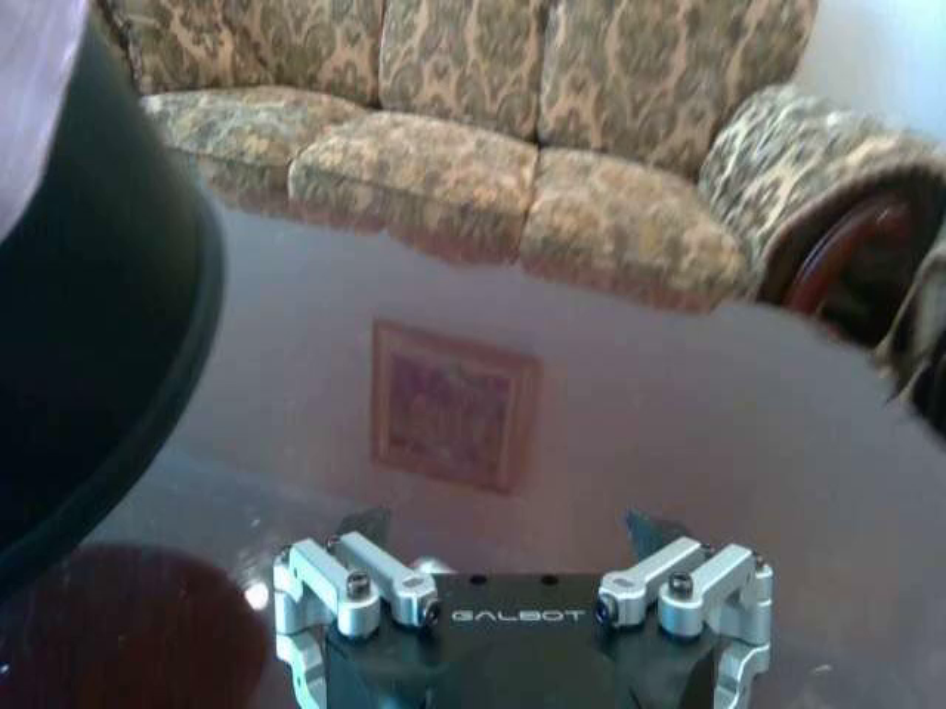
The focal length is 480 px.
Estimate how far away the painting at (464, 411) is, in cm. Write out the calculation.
Physical span ~ 15.8 cm
Edge pixels: (372, 390), (531, 427)
Apparent span = sqrt((531 - 372)**2 + (427 - 390)**2) = 163 px
Depth = focal length * physical span / apparent span = 480 * 15.8 / 163 = 46.5 cm
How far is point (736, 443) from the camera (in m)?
0.492
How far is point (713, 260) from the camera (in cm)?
106.4
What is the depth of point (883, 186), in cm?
95.8
